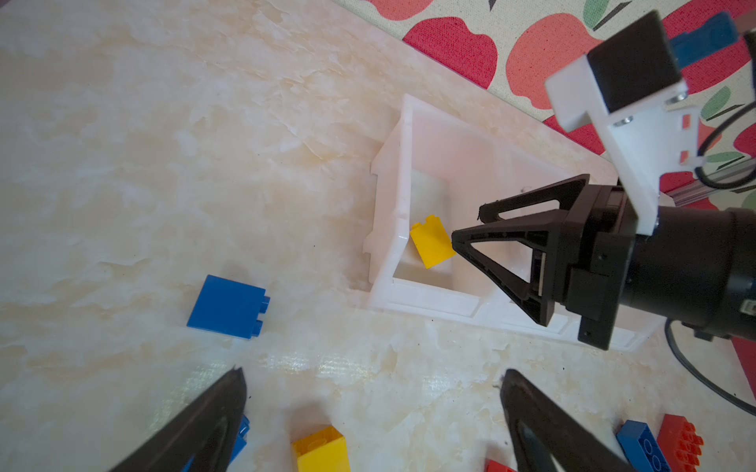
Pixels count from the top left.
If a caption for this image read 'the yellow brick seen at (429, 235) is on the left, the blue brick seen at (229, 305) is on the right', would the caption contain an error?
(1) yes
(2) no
(1)
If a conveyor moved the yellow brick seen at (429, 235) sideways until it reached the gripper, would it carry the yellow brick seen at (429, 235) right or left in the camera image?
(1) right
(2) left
(2)
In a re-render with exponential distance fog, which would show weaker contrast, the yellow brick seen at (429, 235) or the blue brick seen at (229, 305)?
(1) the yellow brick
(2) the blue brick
(1)
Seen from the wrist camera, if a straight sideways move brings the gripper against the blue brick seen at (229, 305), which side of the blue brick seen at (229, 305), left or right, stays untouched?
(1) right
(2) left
(2)
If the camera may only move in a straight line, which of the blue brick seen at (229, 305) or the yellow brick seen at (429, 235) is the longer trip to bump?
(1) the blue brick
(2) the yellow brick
(2)
